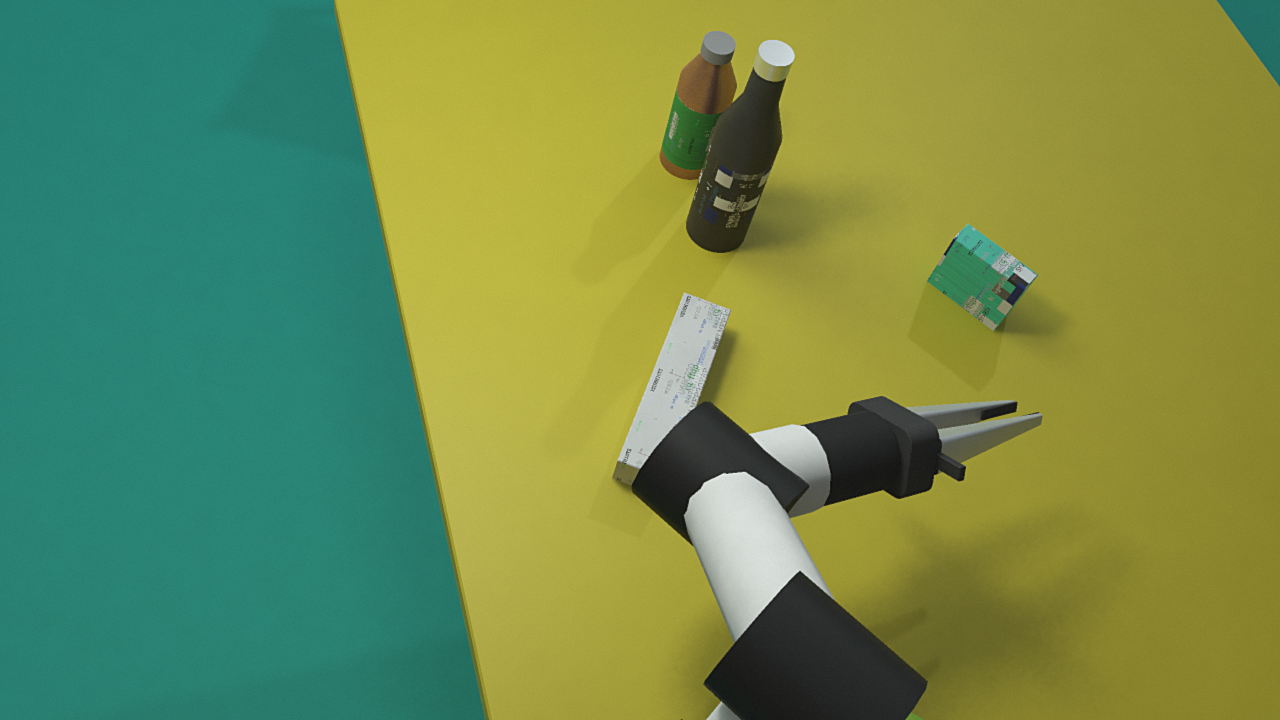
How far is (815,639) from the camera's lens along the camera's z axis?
1.989ft

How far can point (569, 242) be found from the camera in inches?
43.56

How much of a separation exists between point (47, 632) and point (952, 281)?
137.6 cm

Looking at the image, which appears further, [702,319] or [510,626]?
[702,319]

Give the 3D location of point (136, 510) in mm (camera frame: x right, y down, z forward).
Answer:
(-781, 233, 1812)

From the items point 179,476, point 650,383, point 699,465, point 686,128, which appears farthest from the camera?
point 179,476

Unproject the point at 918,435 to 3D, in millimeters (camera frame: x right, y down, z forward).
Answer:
(197, 53, 828)

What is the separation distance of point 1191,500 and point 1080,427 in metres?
0.116

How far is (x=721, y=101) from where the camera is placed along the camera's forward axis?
1.083 meters

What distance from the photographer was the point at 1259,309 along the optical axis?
1.204m

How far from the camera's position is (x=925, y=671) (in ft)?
3.073

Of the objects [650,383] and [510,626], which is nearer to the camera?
[510,626]

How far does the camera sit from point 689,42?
4.191 feet

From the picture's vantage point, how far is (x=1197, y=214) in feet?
4.145

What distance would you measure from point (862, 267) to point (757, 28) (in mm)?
333

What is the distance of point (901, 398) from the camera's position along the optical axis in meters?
1.073

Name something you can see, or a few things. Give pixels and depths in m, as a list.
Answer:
- bottle [699,106]: 1.086 m

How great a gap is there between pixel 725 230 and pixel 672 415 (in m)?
0.211
